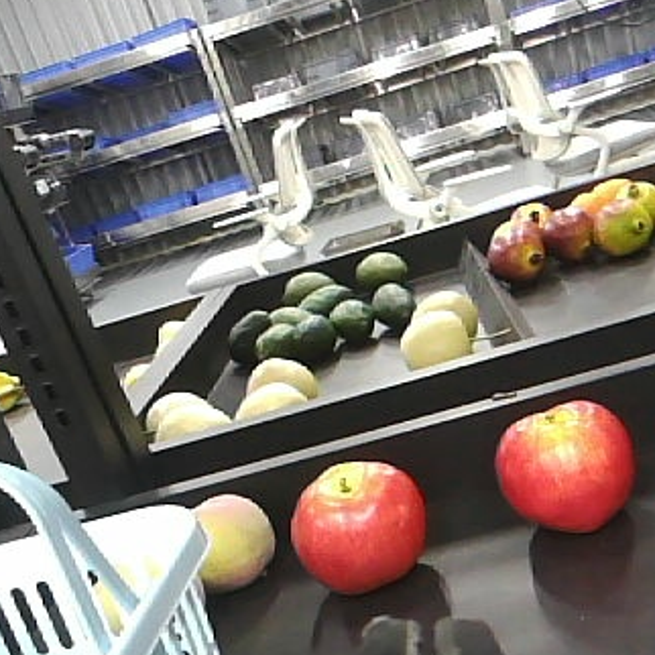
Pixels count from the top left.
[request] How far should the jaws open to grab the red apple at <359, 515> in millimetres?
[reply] 96 mm
